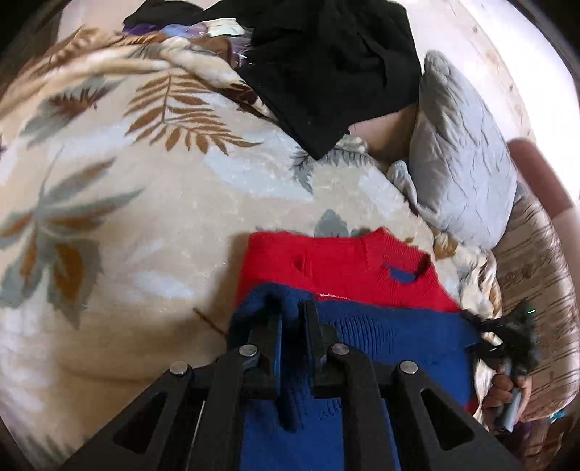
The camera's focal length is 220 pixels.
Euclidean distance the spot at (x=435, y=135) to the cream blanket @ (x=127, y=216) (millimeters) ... 452
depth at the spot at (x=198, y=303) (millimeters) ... 129
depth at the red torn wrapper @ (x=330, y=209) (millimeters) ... Not in the image
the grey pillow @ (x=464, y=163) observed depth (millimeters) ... 299
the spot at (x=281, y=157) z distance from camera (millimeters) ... 240
